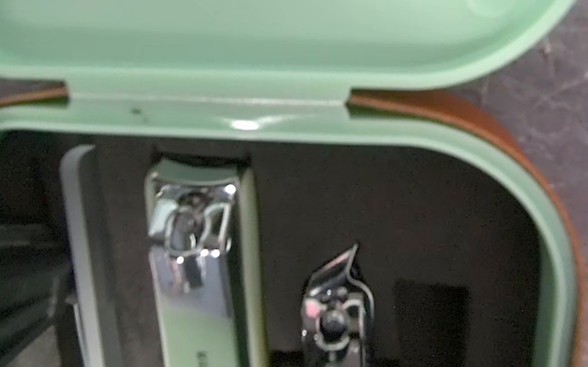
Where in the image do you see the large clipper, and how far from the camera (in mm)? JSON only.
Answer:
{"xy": [203, 298], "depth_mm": 92}

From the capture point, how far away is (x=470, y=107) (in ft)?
0.26

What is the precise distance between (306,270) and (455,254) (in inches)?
1.08

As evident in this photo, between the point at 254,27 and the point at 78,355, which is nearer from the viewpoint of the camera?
the point at 254,27

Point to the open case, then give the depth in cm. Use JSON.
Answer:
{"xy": [553, 298], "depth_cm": 7.8}

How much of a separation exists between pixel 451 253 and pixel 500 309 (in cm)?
1.3

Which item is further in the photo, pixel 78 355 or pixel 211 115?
pixel 78 355

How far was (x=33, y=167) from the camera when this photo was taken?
3.77 inches

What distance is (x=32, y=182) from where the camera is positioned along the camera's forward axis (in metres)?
0.10

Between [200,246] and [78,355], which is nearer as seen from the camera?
[200,246]

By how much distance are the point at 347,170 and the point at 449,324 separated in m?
0.03

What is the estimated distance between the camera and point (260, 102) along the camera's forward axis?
76mm

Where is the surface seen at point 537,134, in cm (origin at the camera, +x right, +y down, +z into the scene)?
(4.3, -0.8, 8.1)

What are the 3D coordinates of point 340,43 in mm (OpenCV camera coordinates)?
(8, -21, 76)

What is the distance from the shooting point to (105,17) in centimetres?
8.1

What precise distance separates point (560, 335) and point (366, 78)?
51 mm

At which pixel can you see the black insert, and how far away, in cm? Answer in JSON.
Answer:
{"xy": [448, 223], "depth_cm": 8.5}

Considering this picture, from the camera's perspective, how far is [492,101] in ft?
0.26

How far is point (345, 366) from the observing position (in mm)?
92

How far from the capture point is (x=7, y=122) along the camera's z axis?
86 millimetres
